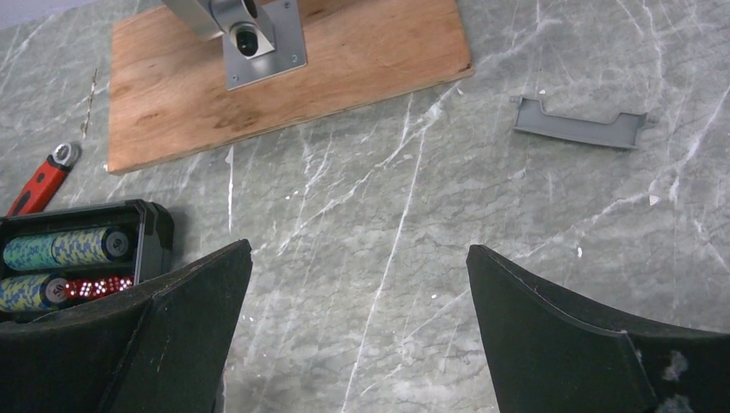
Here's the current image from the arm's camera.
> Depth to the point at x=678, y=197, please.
30.6 cm
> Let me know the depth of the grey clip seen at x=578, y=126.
33.6 cm
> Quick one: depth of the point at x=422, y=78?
37.8 cm
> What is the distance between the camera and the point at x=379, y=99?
39.0 cm
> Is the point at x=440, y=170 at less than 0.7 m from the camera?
Yes
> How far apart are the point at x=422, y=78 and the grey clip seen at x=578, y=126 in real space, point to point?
15.3 cm
